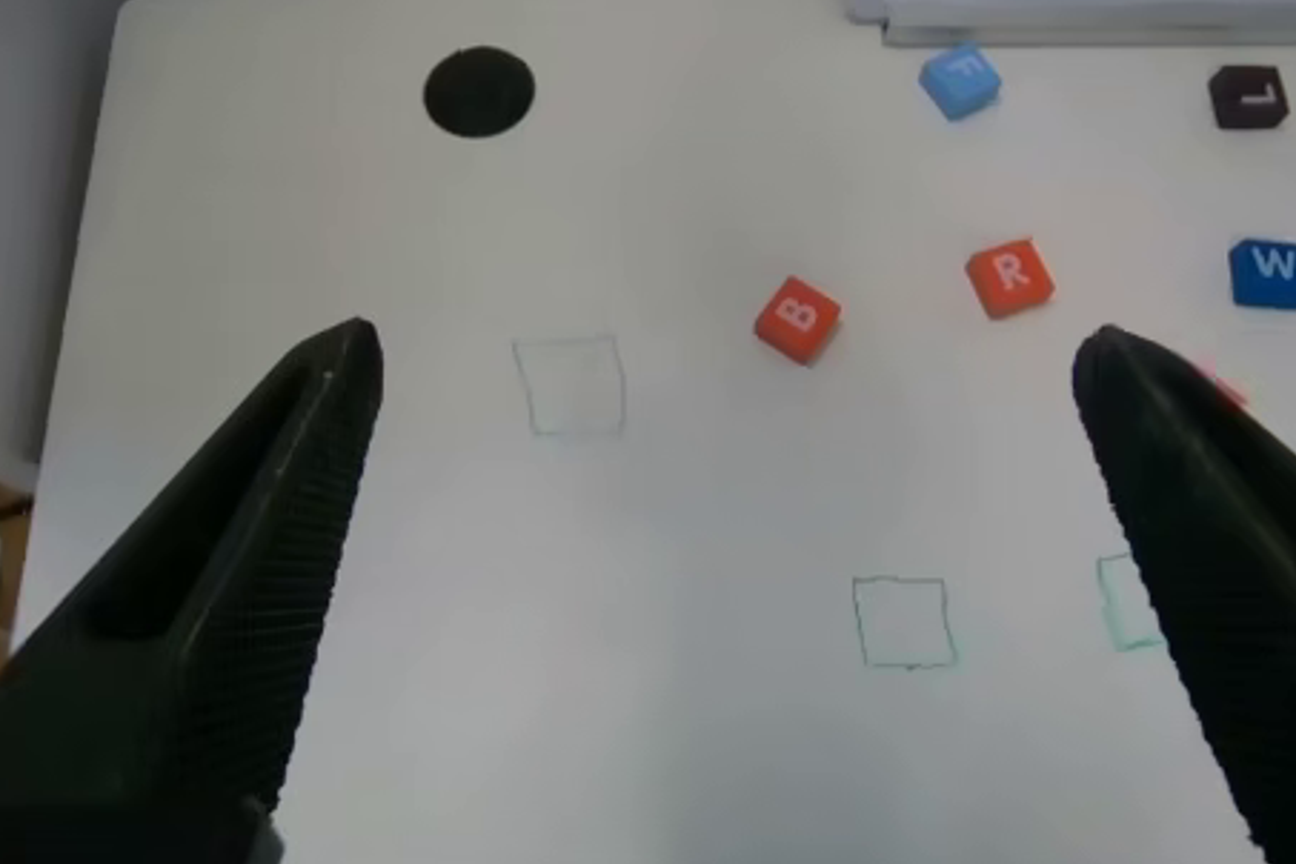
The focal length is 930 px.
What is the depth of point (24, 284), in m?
0.436
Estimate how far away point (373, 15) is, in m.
0.508
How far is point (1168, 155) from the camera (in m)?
0.479
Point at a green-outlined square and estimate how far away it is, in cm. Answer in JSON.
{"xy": [899, 605], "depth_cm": 39.7}
